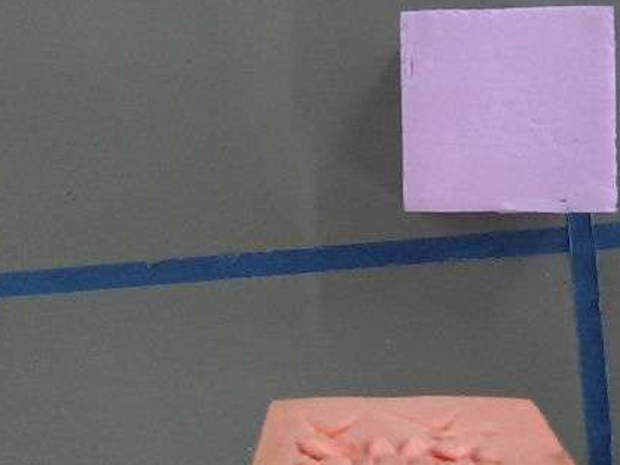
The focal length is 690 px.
the camera and pixel (x=199, y=278) less than 10 cm apart? No
quick q: pixel (x=253, y=283) farther from cam than pixel (x=580, y=77)? Yes
By what amount is pixel (x=244, y=3) deeper than pixel (x=528, y=202)? Use cm. Use a full sentence. Pixel (x=244, y=3) sits deeper in the scene than pixel (x=528, y=202), by 6.5 cm.
Check whether the distance from the camera to pixel (x=73, y=24) exceeds 10 cm. Yes
distance from camera to pixel (x=320, y=199)? Use cm. Use a full sentence. Pixel (x=320, y=199) has a depth from the camera of 26.6 cm.
From pixel (x=580, y=77), how far is pixel (x=73, y=24)? Use cm. Use a full sentence. The straight-line distance between pixel (x=580, y=77) and pixel (x=73, y=24) is 19.1 cm.
How far would I have to move to get from pixel (x=528, y=202) to pixel (x=199, y=278) in a straight line? Use cm. Use a full sentence. The 3D distance between pixel (x=528, y=202) and pixel (x=199, y=278) comes to 13.4 cm.
